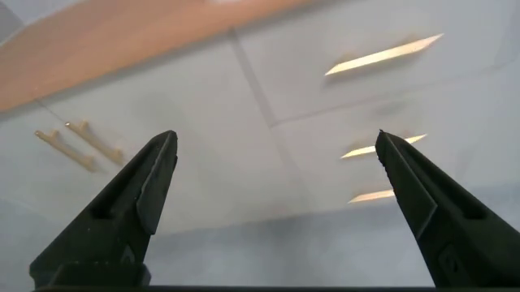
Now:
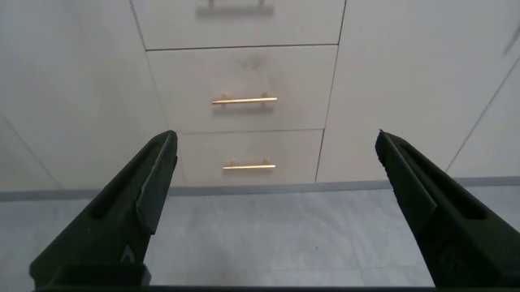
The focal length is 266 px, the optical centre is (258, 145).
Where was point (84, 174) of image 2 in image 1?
[227, 228]
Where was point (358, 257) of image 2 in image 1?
out of view
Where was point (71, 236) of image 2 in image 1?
on the gripper
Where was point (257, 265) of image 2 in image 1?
out of view
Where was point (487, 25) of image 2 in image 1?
out of view
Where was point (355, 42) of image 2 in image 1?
out of view
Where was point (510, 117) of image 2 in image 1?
out of view
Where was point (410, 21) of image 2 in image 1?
out of view
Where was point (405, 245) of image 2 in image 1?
out of view
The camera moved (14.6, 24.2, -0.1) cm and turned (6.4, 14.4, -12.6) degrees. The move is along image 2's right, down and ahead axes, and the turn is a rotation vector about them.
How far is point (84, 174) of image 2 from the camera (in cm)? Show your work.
Same point in image 1: (227, 228)
Lens distortion: small
With the camera's turn undone = (227, 228) rotated by (-6.4, -14.4, 12.6) degrees = (129, 252)
Shift in y = 252 - 174 = 78 px
Pixels from centre = 252 - 145 = 107 px
Depth = (focal length · move down - pixels from centre · move ahead) / shift = (266 · 24.2 - 107 · (-0.1)) / 78 = (6437.2 - (-10.7)) / 78 = 6447.9 / 78 = 82.7 cm
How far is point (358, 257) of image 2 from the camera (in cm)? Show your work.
Same point in image 1: out of view, so can't triangulate
Estimated depth ≈ 74.7 cm
